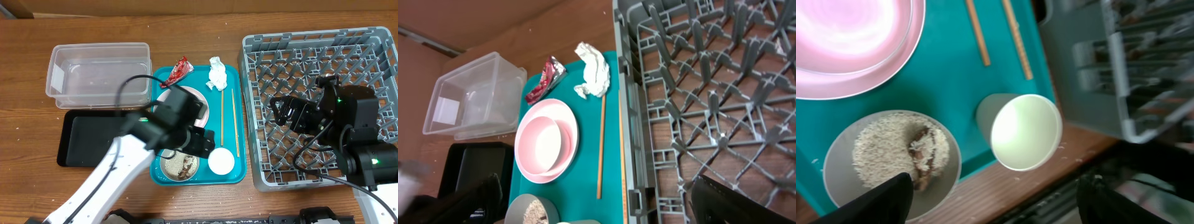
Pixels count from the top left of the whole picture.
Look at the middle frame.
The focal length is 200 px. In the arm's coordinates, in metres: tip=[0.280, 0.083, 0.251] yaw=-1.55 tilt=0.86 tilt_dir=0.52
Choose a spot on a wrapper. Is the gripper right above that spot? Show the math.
Wrapper: pixel (546, 78)
Going straight down, the gripper lands at: (676, 177)
Error right in the picture ≈ -0.280 m
Error up in the picture ≈ 0.230 m
Picture right, in the arm's axes = (cos(yaw), sin(yaw)) = (cos(-1.55), sin(-1.55)) = (0.021, -1.000)
Picture up, in the arm's axes = (-sin(yaw), cos(yaw)) = (1.000, 0.021)
Move = error right * picture right + error up * picture up = -0.280 * (0.021, -1.000) + 0.230 * (1.000, 0.021) = (0.224, 0.285) m
Target = tip + move = (0.280, 0.083) + (0.224, 0.285) = (0.504, 0.368) m
Distance to move = sqrt(0.224^2 + 0.285^2) = 0.362 m
Lined up (within 0.02 m)? 0.362 >= 0.02, so no
